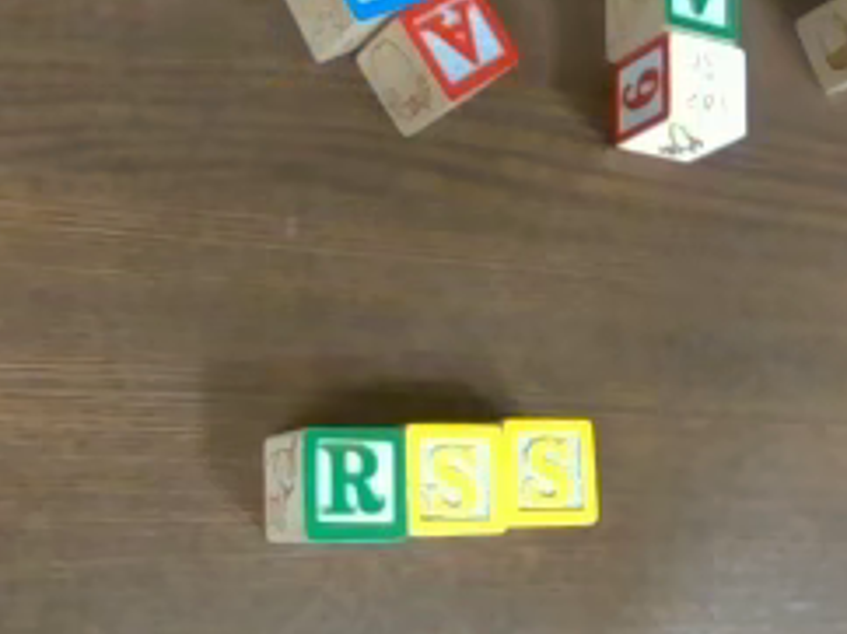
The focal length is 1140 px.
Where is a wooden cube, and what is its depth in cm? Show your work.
Position in the image: (442, 50)
Edge pixels: (379, 93), (496, 16)
Size in pixels = √((496 − 379)² + (93 − 16)²) = 140 px
True size ≈ 4.1 cm
Depth = focal length × true size ÷ size in pixels = 1140 × 4.1 ÷ 140 = 33.4 cm
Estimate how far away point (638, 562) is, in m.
0.367
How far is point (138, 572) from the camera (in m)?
0.312
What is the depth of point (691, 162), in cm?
39.8
